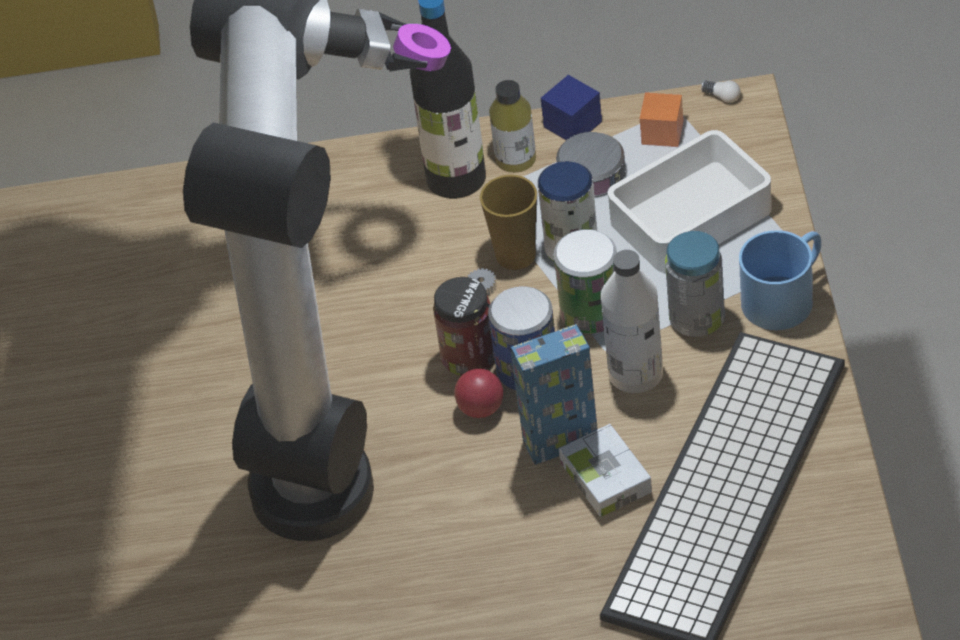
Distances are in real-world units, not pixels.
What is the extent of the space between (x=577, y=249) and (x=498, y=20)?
1656mm

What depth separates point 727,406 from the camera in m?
3.463

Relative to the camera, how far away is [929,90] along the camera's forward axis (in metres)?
4.908

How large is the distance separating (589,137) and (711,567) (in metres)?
0.668

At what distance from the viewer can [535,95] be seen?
4985 millimetres

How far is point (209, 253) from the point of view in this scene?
371.8 centimetres

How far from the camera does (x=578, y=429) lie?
3433 mm

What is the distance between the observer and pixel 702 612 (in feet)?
10.735

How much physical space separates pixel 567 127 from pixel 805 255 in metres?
0.392

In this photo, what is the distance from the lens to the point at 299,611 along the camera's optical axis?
3344 millimetres

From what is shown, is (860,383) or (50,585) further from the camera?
(860,383)

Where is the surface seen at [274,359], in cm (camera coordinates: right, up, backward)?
(-22.0, -4.2, -322.7)

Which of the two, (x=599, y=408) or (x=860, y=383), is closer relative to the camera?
(x=599, y=408)

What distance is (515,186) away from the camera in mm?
3619

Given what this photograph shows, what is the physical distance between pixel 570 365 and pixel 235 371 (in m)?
0.459

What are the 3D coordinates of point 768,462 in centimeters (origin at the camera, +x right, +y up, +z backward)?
(32.6, -16.1, -340.0)

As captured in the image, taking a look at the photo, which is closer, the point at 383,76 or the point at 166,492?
the point at 166,492
